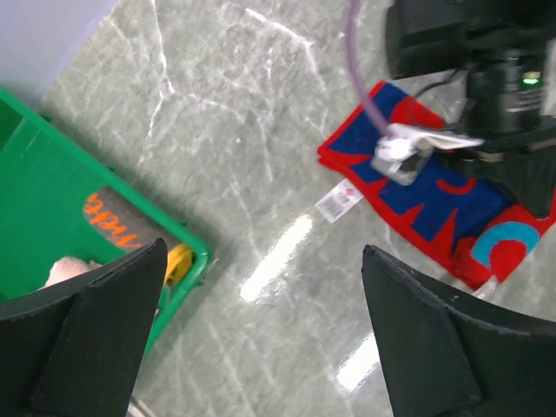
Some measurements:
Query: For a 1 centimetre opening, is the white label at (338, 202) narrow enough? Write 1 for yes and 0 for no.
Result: 0
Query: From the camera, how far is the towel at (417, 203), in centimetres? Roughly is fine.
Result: 38
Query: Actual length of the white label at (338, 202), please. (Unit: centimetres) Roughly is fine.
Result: 5
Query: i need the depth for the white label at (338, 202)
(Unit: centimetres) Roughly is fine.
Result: 39
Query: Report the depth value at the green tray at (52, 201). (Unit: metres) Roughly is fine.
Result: 0.45
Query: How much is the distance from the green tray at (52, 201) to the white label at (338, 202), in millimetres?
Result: 378
